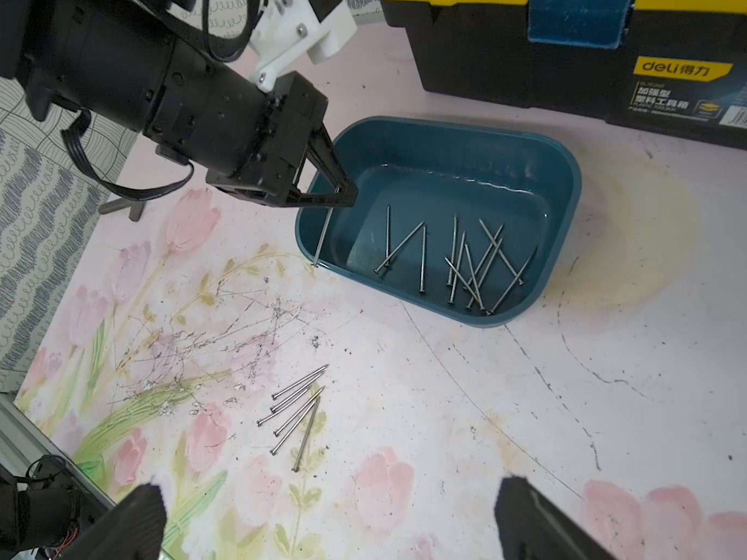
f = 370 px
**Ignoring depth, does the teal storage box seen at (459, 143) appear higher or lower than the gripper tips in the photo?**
higher

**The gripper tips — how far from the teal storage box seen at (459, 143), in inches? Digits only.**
13.7

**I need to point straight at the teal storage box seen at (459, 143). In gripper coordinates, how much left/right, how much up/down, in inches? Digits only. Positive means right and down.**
5.0, -2.0

